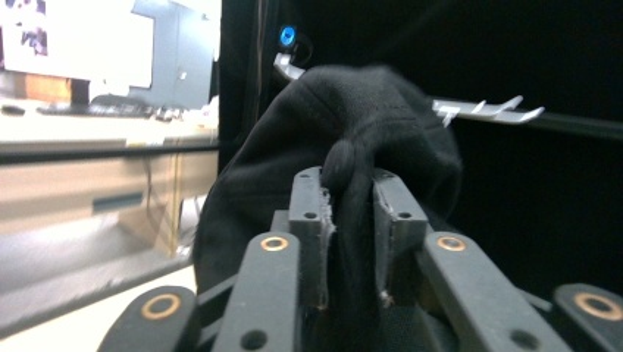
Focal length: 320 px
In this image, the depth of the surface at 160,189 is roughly 1.568 meters.
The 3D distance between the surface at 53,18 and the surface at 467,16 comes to 1.632 meters.
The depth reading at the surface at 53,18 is 1.361 meters.
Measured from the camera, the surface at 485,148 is 0.867 meters away.
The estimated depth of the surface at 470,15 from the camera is 0.857 meters.
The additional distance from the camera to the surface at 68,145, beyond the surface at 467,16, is 0.262 meters.
